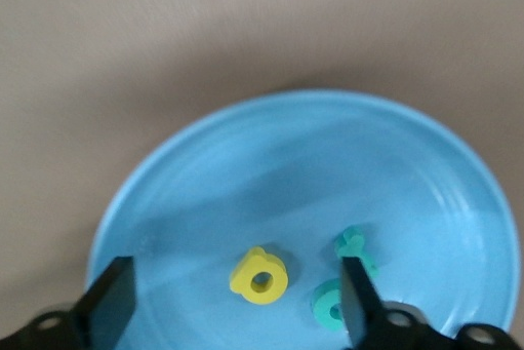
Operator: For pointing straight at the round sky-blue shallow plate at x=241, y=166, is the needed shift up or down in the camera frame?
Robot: up
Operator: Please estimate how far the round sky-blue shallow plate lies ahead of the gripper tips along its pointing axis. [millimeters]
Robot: 24
